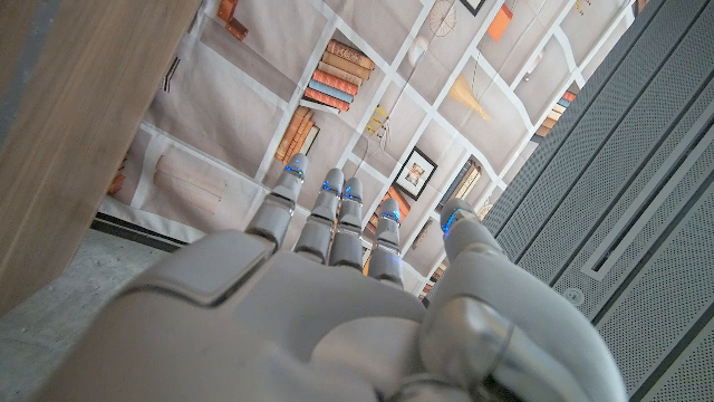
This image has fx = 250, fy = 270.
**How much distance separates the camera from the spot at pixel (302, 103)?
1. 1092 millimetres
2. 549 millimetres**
2

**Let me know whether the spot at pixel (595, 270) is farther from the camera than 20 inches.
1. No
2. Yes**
2

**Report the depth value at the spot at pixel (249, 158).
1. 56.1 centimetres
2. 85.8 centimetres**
1

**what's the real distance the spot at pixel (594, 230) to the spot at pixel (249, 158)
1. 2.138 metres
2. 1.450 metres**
2

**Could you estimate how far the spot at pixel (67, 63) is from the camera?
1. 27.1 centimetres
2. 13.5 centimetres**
1

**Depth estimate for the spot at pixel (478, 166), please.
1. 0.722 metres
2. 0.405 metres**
1

